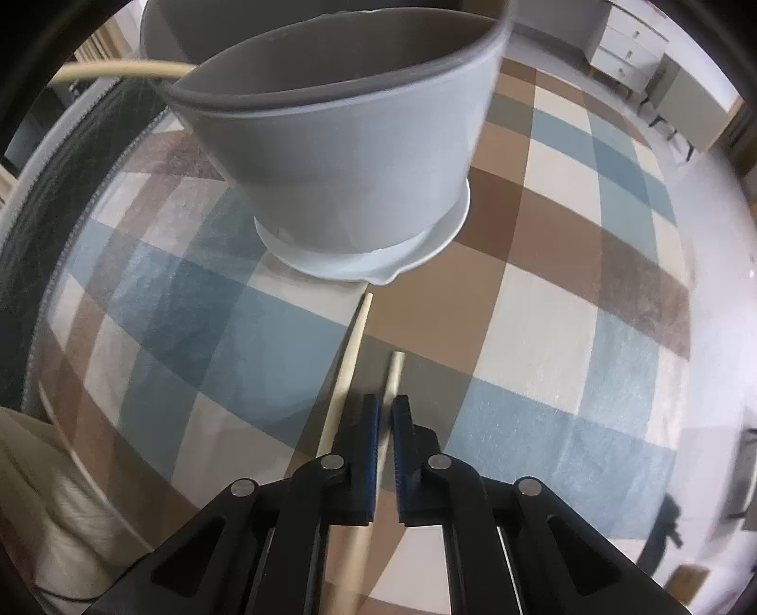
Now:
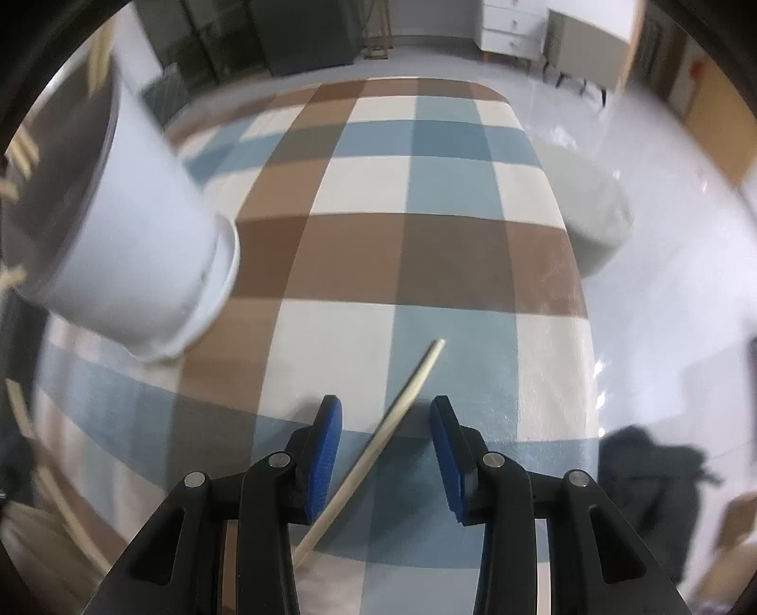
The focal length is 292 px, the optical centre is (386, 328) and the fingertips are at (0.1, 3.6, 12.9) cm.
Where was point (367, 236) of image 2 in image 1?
[577, 236]
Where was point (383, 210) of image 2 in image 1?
[585, 216]
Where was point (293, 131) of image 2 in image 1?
[498, 95]
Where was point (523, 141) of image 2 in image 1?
[666, 197]
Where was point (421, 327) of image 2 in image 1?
[611, 332]
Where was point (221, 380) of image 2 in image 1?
[435, 328]
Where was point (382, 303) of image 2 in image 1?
[589, 302]
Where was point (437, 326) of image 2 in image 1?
[620, 336]
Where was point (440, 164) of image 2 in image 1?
[619, 193]
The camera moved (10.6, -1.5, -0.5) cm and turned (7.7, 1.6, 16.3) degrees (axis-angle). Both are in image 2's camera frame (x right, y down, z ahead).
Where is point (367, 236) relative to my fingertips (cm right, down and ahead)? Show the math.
In image 1: (577, 236)
Lens distortion: too large to triangulate
Depth by eye ≈ 16.0 cm
Right of the camera ≈ -1.1 cm
Down from the camera ≈ -5.2 cm
From the fingertips = (right, down, depth) - fingertips = (-1.1, -5.2, 16.0) - (0.1, 3.6, 12.9) = (-1.2, -8.8, 3.1) cm
If I closed now, would that point be between the fingertips? no
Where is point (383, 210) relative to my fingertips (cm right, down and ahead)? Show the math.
In image 1: (585, 216)
Lens distortion: too large to triangulate
Depth by eye ≈ 16.6 cm
Right of the camera ≈ -0.2 cm
Down from the camera ≈ -7.1 cm
From the fingertips = (right, down, depth) - fingertips = (-0.2, -7.1, 16.6) - (0.1, 3.6, 12.9) = (-0.3, -10.7, 3.7) cm
If I closed now, would that point be between the fingertips? no
